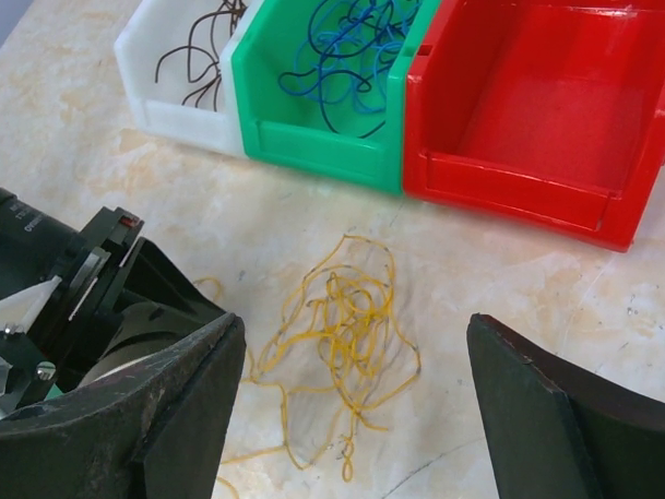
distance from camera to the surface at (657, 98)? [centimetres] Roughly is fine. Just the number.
18

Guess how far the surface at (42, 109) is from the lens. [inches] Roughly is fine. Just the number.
21

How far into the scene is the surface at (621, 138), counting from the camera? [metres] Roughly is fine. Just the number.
0.25

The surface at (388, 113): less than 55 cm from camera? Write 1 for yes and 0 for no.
1

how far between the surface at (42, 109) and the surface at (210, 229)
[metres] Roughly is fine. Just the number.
0.30

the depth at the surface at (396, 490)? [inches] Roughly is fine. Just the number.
9

